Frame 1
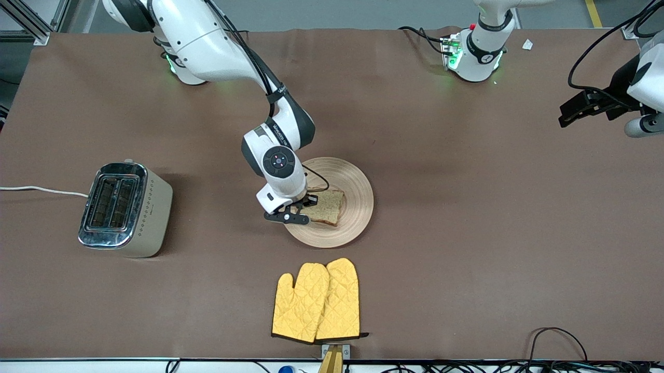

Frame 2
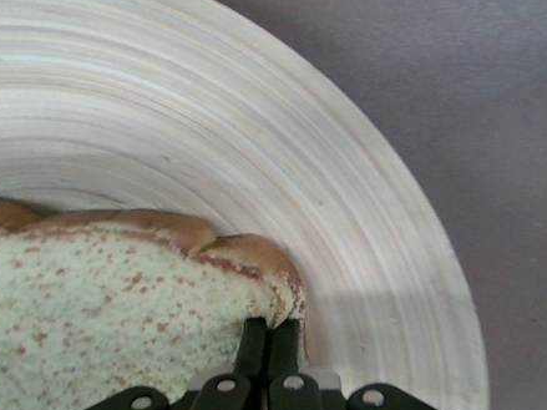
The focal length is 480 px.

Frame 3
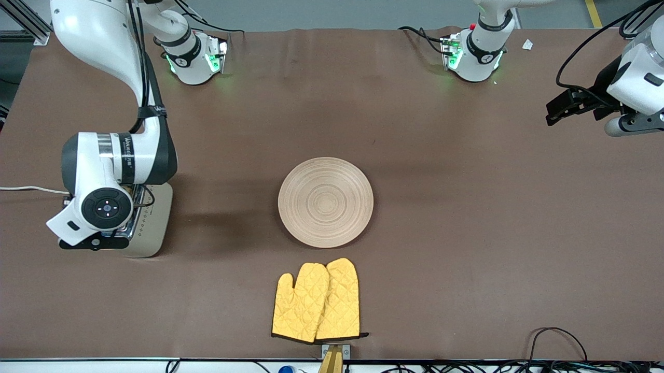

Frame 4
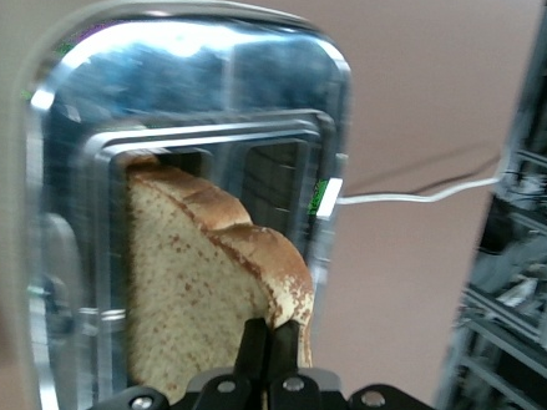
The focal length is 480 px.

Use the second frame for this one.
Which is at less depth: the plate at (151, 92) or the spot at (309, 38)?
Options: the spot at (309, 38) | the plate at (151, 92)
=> the plate at (151, 92)
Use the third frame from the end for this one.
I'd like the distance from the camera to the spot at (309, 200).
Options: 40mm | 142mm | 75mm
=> 142mm
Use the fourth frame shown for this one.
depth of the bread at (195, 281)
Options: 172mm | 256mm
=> 172mm
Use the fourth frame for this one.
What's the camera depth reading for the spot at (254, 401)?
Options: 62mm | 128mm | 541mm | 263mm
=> 128mm
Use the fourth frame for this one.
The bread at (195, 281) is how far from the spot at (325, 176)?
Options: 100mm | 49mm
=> 100mm
